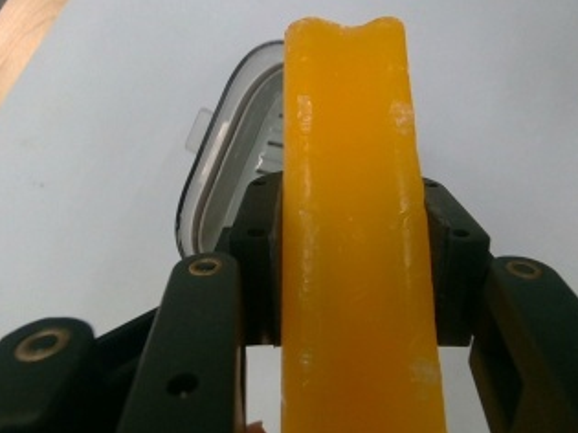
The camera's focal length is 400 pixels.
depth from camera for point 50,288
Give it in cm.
about 24.0 centimeters
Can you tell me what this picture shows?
A black robot gripper holds a long, waxy-looking orange bar above a white surface, with a clear-rimmed container partly hidden behind it.
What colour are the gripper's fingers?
The gripper's fingers are black.
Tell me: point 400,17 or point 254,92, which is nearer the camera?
point 254,92
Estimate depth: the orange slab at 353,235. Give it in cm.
about 8.7 centimeters
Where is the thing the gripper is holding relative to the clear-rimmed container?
It is held in front of the container, covering part of it from view.
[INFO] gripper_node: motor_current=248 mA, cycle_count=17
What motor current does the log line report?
248 mA
